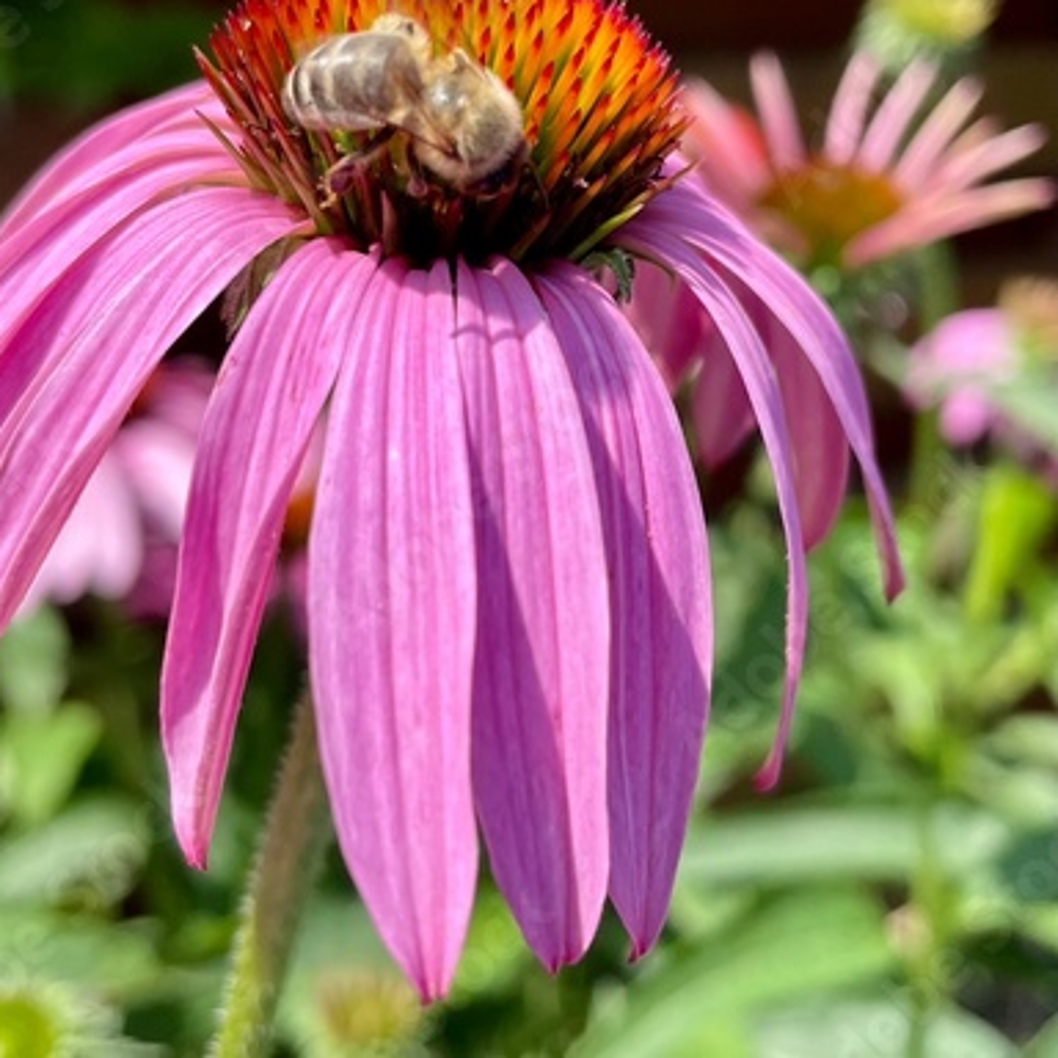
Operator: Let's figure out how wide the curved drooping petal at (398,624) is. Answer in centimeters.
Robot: 0.8 cm
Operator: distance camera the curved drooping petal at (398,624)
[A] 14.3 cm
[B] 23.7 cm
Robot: [A] 14.3 cm
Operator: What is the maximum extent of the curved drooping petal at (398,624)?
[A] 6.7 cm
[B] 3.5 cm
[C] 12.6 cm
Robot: [B] 3.5 cm
